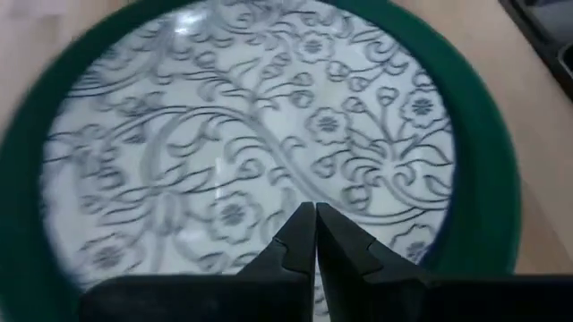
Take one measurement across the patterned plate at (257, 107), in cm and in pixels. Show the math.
Actual size: about 22.3 cm
Opposite edges: (45, 152), (448, 120)
Size in pixels = sqrt((448 - 45)^2 + (152 - 120)^2) = 404 px
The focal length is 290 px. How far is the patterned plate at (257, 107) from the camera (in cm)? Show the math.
Depth = focal length * actual size / size in pixels = 290 * 22.3 / 404 = 16.0 cm
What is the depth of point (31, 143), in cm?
14.9
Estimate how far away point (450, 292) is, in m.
0.035
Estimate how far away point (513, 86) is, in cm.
20.6
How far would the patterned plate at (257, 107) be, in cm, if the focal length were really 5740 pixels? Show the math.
Depth = focal length * actual size / size in pixels = 5740 * 22.3 / 404 = 316.8 cm
